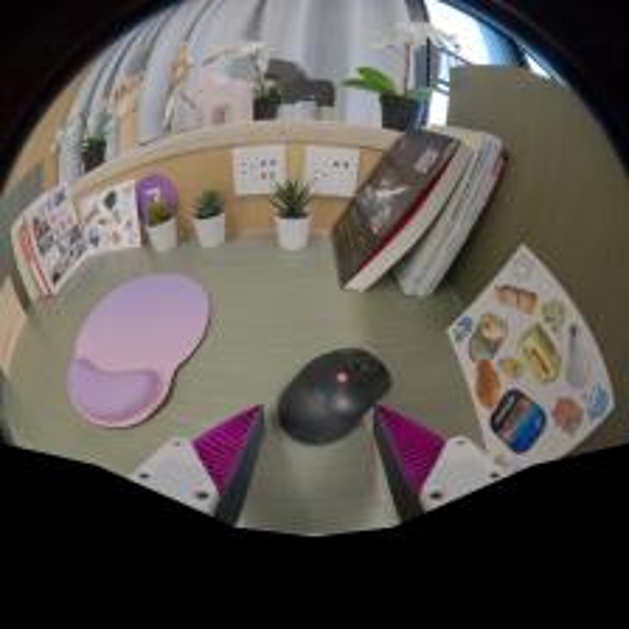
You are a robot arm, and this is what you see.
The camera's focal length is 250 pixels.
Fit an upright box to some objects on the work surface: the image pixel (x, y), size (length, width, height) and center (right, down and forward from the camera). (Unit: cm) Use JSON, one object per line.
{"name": "black computer mouse", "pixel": [335, 391], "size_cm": [9.4, 6.0, 4.1], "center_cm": [1.6, 6.9, 19.5]}

